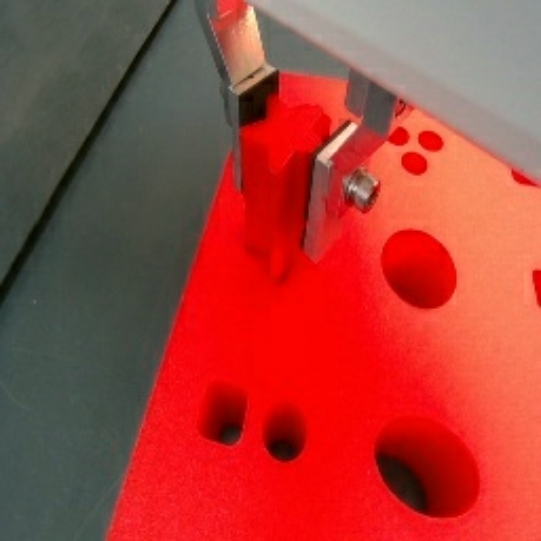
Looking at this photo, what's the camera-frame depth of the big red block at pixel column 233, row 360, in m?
0.146 m.
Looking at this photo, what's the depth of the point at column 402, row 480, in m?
0.165 m.
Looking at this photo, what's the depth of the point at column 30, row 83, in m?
0.256 m.
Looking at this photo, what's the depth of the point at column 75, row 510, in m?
0.166 m.
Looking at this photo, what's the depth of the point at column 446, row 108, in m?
0.068 m.
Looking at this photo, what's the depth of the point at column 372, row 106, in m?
0.103 m.
